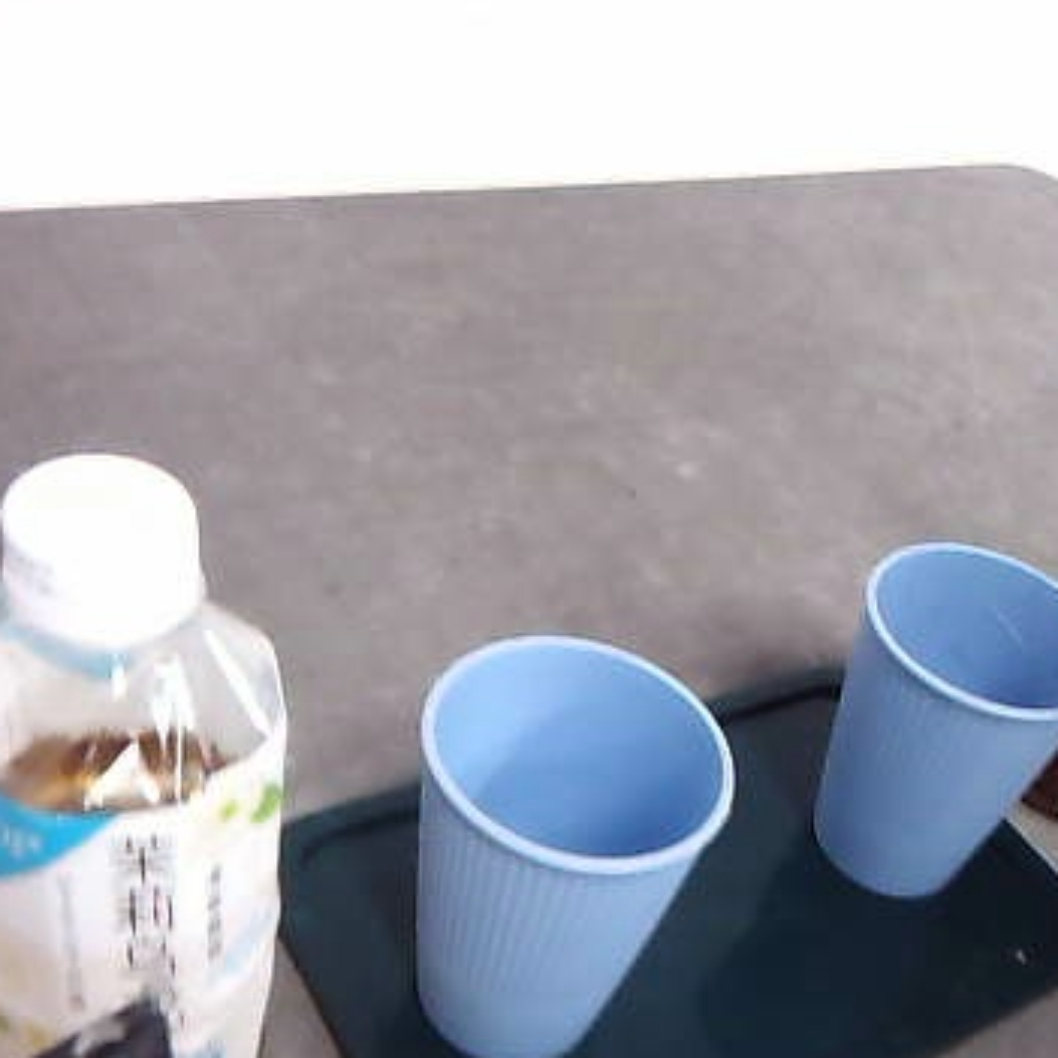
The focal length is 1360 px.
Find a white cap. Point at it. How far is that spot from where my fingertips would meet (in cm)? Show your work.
Where the fingertips would meet: pixel (693, 1032), depth ≈ 12.3 cm
White cap: pixel (100, 529), depth ≈ 22.7 cm
Forward = object depth − fingertip depth = 22.7 − 12.3 = 10.4 cm
Right of the fingertips ≈ -9.7 cm
Down from the fingertips ≈ -5.9 cm
Distance = √(forward² + right² + down²) = √(10.4² + (-9.7)² + (-5.9)²) = 15.4 cm
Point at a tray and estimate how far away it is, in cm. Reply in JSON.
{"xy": [785, 990], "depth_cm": 45.8}
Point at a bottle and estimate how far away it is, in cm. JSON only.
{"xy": [107, 715], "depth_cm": 24.0}
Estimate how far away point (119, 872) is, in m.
0.25
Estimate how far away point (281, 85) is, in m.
0.73
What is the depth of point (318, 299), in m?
0.70
